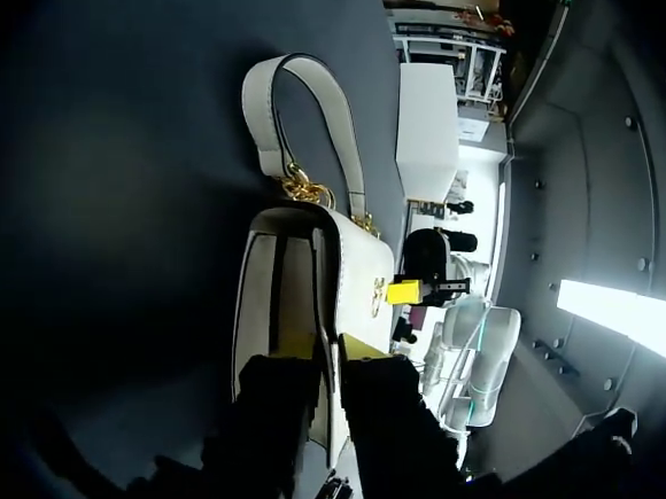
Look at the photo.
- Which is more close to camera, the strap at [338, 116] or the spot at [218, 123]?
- In the comparison between the strap at [338, 116] and the spot at [218, 123], the closer to the camera is the spot at [218, 123].
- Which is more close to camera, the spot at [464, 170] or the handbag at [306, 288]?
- In the comparison between the spot at [464, 170] and the handbag at [306, 288], the closer to the camera is the handbag at [306, 288].
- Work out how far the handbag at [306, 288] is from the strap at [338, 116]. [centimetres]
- Between the handbag at [306, 288] and the strap at [338, 116], the distance is 14 cm.
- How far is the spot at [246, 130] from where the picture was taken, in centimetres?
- The spot at [246, 130] is at a depth of 10 cm.
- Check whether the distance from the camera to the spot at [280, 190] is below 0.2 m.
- yes
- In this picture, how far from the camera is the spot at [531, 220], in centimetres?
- Relative to the camera, the spot at [531, 220] sits at a depth of 355 cm.
